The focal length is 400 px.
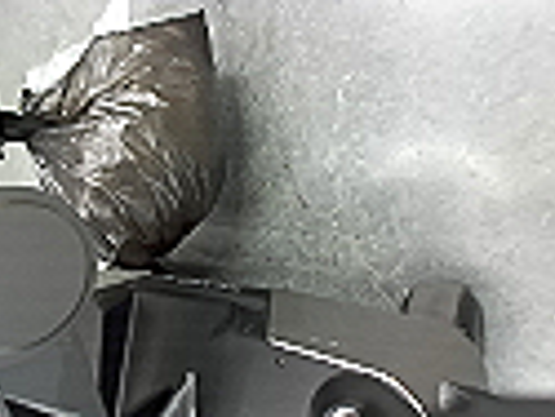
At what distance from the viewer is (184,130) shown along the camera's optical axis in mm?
501

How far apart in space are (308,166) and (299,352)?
340 millimetres

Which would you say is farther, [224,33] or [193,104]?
[224,33]

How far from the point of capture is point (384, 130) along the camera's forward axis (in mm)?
575

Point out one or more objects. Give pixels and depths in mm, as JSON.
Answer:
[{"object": "bag", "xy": [148, 139], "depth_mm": 490}]

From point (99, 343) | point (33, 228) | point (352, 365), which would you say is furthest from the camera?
point (99, 343)

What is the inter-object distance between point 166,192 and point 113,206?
67mm

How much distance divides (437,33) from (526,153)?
0.190 m

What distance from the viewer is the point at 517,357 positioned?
0.503m

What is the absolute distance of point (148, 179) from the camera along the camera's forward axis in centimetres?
49.7

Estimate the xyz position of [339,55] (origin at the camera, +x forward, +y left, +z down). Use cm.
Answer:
(60.0, -9.2, -22.8)

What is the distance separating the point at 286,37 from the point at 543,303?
51.5 centimetres

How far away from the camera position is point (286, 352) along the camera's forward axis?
14.64 inches

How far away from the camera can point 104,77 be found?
20.03 inches

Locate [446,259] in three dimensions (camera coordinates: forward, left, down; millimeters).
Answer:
(543, -224, 68)

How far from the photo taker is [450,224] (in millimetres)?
538

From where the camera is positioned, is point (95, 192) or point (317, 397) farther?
point (95, 192)

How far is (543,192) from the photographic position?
0.482 m
